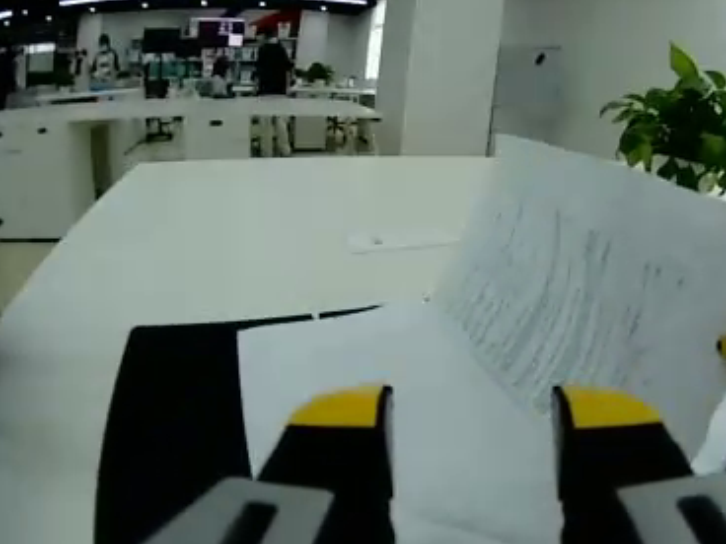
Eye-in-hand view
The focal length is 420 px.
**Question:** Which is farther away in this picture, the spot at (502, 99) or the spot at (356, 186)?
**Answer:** spot at (502, 99)

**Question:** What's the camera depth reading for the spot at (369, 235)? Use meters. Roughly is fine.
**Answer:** 0.6

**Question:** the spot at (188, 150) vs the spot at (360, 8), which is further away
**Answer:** spot at (360, 8)

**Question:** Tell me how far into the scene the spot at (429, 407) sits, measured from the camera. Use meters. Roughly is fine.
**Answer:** 0.3

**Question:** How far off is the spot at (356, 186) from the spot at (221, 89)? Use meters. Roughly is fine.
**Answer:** 3.8

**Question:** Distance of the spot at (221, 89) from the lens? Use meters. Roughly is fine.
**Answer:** 3.9

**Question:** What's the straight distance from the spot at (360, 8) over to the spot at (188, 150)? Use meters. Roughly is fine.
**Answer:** 5.2

